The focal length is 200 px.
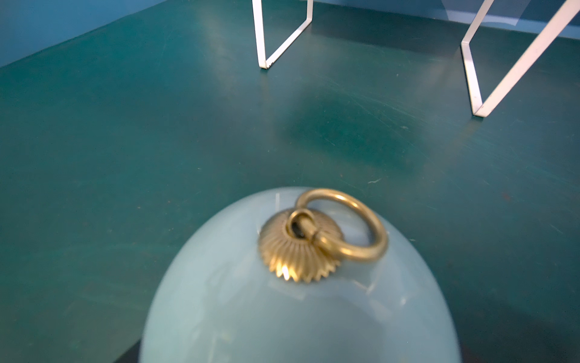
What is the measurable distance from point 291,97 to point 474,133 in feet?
0.733

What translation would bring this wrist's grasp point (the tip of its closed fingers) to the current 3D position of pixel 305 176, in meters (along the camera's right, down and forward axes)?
(0.016, -0.048, 0.105)

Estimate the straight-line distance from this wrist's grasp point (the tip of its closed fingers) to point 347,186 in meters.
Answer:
0.118

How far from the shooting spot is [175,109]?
26.4 centimetres

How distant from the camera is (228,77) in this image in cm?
31.3

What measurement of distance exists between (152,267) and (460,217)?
0.822ft

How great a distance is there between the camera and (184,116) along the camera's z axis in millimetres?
256

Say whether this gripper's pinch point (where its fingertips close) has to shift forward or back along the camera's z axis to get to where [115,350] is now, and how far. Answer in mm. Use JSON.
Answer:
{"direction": "forward", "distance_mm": 27}

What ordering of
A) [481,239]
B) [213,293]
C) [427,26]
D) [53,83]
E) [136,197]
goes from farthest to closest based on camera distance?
[427,26] → [53,83] → [136,197] → [481,239] → [213,293]

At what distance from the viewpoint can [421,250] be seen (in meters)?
0.157

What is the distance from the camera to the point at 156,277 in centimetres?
14.6

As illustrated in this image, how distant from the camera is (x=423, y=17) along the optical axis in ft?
1.548

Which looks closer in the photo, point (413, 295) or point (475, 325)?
point (413, 295)

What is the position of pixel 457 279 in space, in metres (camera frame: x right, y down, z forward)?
(0.120, 0.071, 0.145)

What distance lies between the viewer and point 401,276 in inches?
2.60

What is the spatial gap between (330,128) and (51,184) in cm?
28.7

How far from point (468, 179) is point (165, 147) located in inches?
12.29

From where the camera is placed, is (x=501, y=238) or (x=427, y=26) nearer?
(x=501, y=238)

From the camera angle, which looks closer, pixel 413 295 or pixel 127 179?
pixel 413 295

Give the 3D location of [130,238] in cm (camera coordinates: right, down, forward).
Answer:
(-12.7, 4.9, 16.3)

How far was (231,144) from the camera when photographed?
227mm

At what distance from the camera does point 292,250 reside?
0.229 feet

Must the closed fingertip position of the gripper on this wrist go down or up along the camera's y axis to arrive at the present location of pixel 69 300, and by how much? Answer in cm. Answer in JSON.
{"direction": "down", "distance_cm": 3.0}

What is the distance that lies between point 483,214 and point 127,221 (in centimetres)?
30.5

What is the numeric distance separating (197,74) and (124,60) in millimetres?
144

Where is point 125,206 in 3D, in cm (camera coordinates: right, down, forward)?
(-14.5, 2.7, 18.0)

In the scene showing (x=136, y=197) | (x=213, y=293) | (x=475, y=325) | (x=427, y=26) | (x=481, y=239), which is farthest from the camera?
(x=427, y=26)
